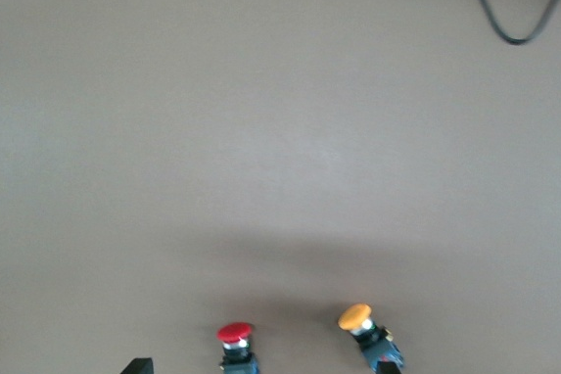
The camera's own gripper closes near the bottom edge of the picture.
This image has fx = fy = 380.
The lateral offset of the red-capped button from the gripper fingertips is 4.9 cm to the left.
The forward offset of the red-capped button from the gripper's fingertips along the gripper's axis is 25.5 cm.
